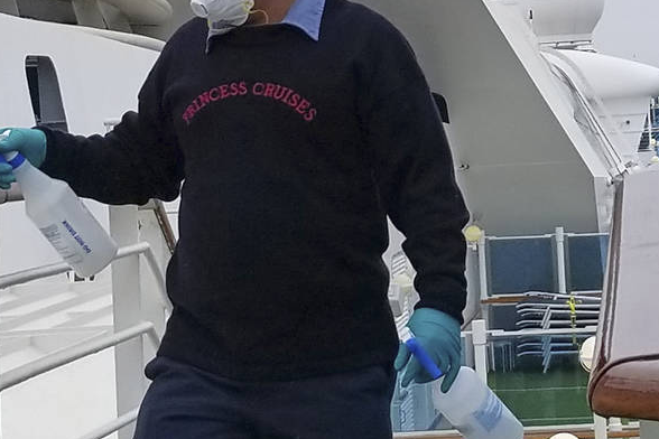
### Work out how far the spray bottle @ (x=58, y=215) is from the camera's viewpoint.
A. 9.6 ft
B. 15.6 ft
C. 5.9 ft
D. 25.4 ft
A. 9.6 ft

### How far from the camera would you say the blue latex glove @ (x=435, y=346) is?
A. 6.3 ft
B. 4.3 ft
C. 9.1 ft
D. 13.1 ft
C. 9.1 ft

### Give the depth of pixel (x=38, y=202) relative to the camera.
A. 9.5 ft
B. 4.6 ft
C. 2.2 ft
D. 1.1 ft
A. 9.5 ft

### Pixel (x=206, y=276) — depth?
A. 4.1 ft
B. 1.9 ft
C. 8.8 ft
C. 8.8 ft

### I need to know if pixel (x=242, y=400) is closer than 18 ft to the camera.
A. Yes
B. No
A. Yes

